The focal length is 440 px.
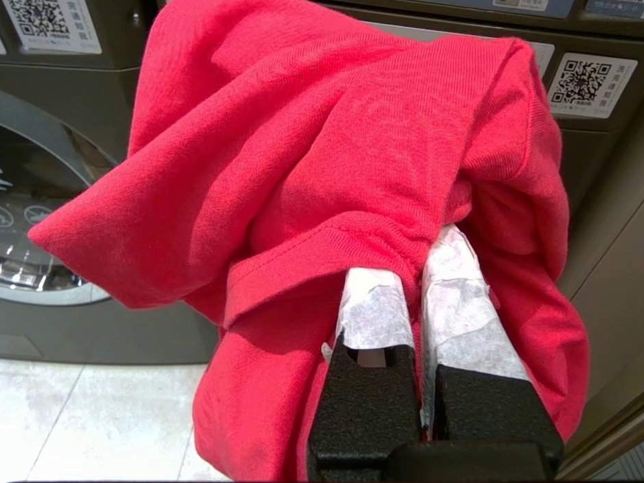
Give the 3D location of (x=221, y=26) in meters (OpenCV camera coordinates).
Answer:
(-0.034, -0.073, 0.156)

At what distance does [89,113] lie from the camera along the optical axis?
0.70 meters

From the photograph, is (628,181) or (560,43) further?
(628,181)

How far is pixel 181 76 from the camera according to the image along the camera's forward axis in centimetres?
15.5

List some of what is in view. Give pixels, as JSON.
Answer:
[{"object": "bright red garment", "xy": [313, 147]}]

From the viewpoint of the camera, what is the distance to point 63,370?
4.154ft

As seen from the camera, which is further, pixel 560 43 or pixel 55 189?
pixel 55 189

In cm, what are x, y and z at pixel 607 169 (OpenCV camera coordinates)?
(48.2, -12.2, 70.9)

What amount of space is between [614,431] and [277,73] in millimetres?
629

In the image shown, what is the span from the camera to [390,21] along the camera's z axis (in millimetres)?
521

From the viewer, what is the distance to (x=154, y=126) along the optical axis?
15.8cm

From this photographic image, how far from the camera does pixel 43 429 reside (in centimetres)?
116.2

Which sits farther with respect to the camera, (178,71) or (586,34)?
(586,34)

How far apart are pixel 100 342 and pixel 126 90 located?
73.9cm

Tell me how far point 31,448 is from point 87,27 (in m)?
1.00

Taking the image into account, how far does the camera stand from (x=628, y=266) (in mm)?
779

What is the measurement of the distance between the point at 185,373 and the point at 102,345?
220 millimetres

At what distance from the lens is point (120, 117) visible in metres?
0.71
